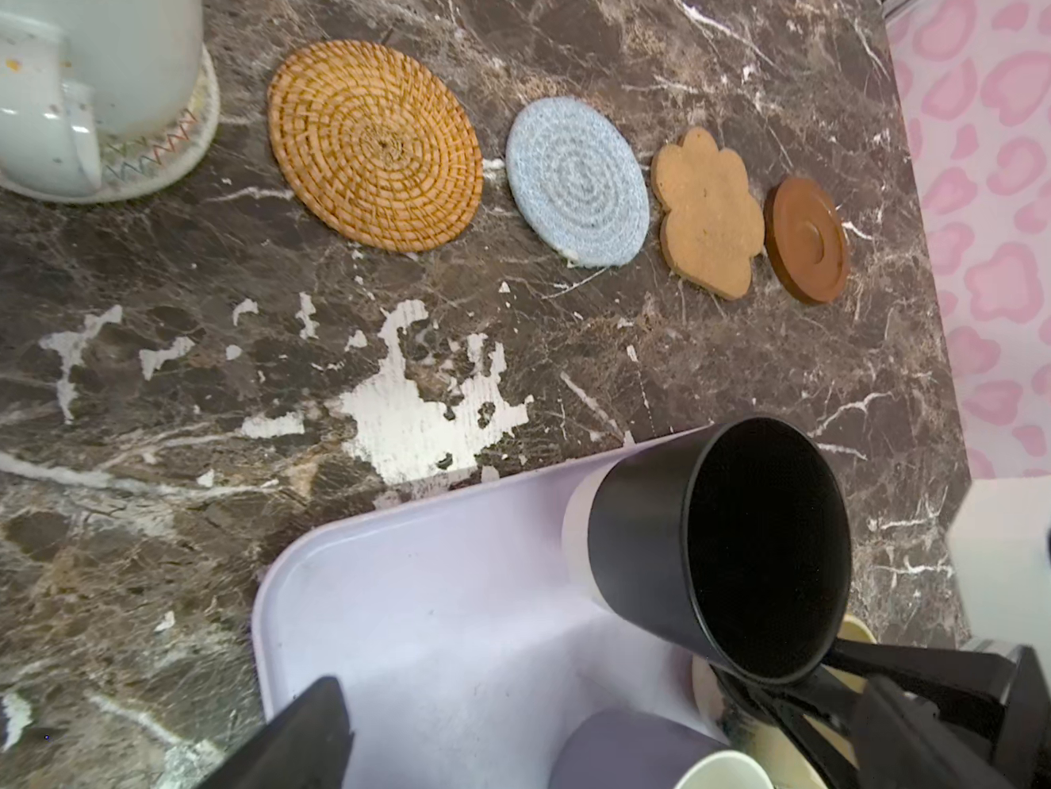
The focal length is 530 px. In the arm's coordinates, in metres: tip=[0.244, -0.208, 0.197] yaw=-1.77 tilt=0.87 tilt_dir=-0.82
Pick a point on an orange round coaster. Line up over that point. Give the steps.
Orange round coaster: at (375, 144)
Where the gripper would land: (360, 598)
Offset right in the picture ≈ -0.011 m, after correcting for the viewing angle (in raw pixels, the point is right of the landing spot)
Offset up in the picture ≈ 0.211 m
Picture right, in the arm's axes = (cos(yaw), sin(yaw)) = (cos(-1.77), sin(-1.77)) = (-0.198, -0.980)
Picture up, in the arm's axes = (-sin(yaw), cos(yaw)) = (0.980, -0.198)
Move = offset right × picture right + offset up × picture up = -0.011 × (-0.198, -0.980) + 0.211 × (0.980, -0.198) = (0.209, -0.031) m
Target = tip + move = (0.244, -0.208) + (0.209, -0.031) = (0.453, -0.239) m
Length of the move = √(0.209² + (-0.031)²) = 0.211 m
Lined up before the move (within 0.02 m)? 0.211 ≥ 0.02, so no
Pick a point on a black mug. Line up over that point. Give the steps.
Black mug: at (646, 537)
Where the gripper would land: (360, 598)
Offset right in the picture ≈ 0.069 m
Offset up in the picture ≈ 0.025 m
Picture right, in the arm's axes = (cos(yaw), sin(yaw)) = (cos(-1.77), sin(-1.77)) = (-0.198, -0.980)
Picture up, in the arm's axes = (-sin(yaw), cos(yaw)) = (0.980, -0.198)
Move = offset right × picture right + offset up × picture up = 0.069 × (-0.198, -0.980) + 0.025 × (0.980, -0.198) = (0.011, -0.073) m
Target = tip + move = (0.244, -0.208) + (0.011, -0.073) = (0.255, -0.281) m
Length of the move = √(0.011² + (-0.073)²) = 0.074 m
Lined up before the move (within 0.02 m)? 0.074 ≥ 0.02, so no
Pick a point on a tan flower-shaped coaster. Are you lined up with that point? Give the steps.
Tan flower-shaped coaster: at (708, 212)
Where the gripper would land: (360, 598)
Offset right in the picture ≈ 0.227 m
Offset up in the picture ≈ 0.248 m
Picture right, in the arm's axes = (cos(yaw), sin(yaw)) = (cos(-1.77), sin(-1.77)) = (-0.198, -0.980)
Picture up, in the arm's axes = (-sin(yaw), cos(yaw)) = (0.980, -0.198)
Move = offset right × picture right + offset up × picture up = 0.227 × (-0.198, -0.980) + 0.248 × (0.980, -0.198) = (0.198, -0.272) m
Target = tip + move = (0.244, -0.208) + (0.198, -0.272) = (0.442, -0.480) m
Length of the move = √(0.198² + (-0.272)²) = 0.336 m
Lined up (within 0.02 m)? 0.336 ≥ 0.02, so no
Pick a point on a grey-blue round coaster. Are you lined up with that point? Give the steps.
Grey-blue round coaster: at (577, 182)
Where the gripper would land: (360, 598)
Offset right in the picture ≈ 0.110 m
Offset up in the picture ≈ 0.230 m
Picture right, in the arm's axes = (cos(yaw), sin(yaw)) = (cos(-1.77), sin(-1.77)) = (-0.198, -0.980)
Picture up, in the arm's axes = (-sin(yaw), cos(yaw)) = (0.980, -0.198)
Move = offset right × picture right + offset up × picture up = 0.110 × (-0.198, -0.980) + 0.230 × (0.980, -0.198) = (0.204, -0.153) m
Target = tip + move = (0.244, -0.208) + (0.204, -0.153) = (0.448, -0.361) m
Length of the move = √(0.204² + (-0.153)²) = 0.255 m
Lined up (within 0.02 m)? 0.255 ≥ 0.02, so no
